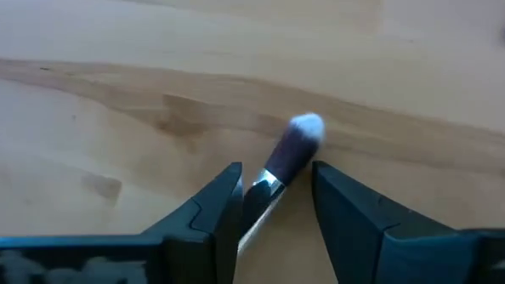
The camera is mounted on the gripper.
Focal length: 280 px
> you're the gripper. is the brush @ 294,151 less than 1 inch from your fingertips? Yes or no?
yes
